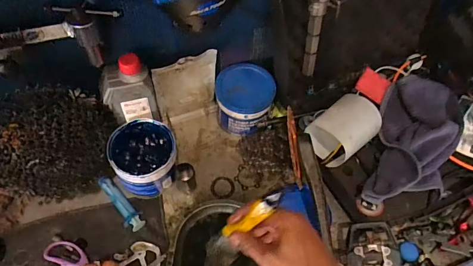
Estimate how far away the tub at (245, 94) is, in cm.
65.5
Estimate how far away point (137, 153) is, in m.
0.541
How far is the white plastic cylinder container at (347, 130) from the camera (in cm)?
58.4
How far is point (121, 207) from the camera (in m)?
0.571
